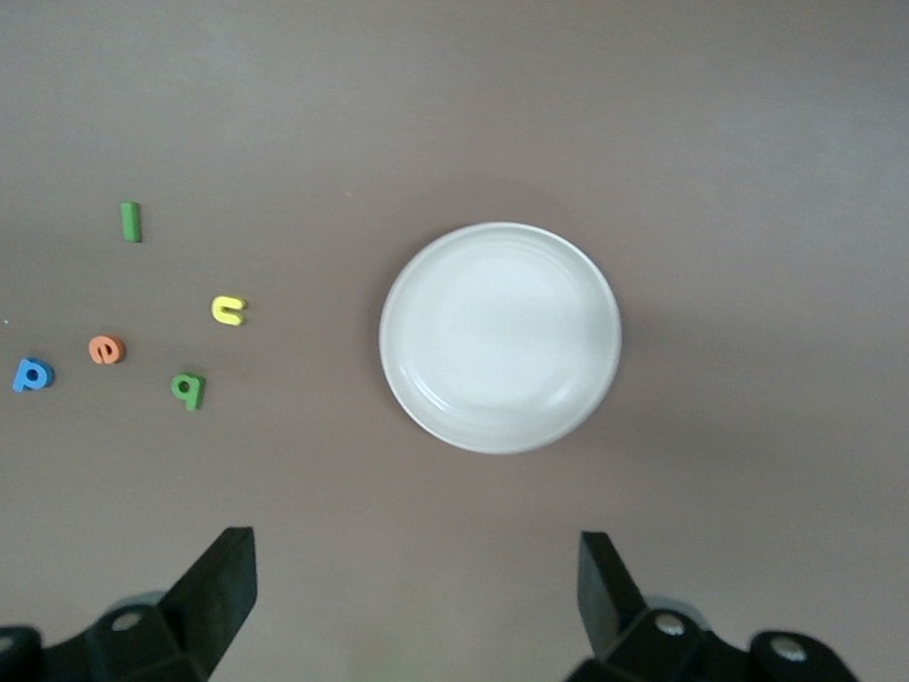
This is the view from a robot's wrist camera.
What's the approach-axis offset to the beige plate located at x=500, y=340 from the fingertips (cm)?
approx. 31.8 centimetres

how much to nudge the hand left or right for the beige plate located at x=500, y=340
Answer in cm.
right by 5.1 centimetres

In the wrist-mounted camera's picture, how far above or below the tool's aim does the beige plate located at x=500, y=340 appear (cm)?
up by 2.6 centimetres

